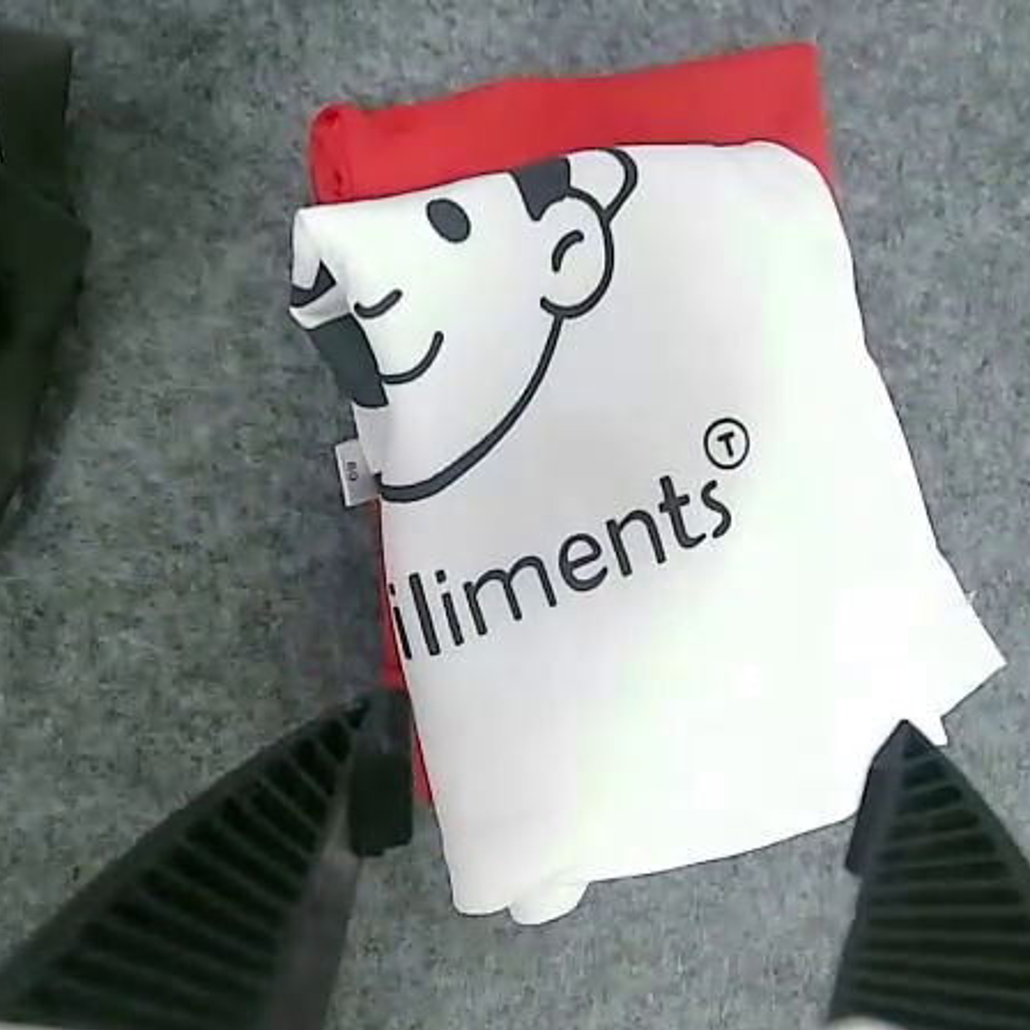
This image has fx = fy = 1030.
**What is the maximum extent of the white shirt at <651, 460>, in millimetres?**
196 millimetres

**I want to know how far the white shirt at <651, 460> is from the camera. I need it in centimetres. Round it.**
24 centimetres

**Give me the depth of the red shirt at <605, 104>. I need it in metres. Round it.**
0.27 metres

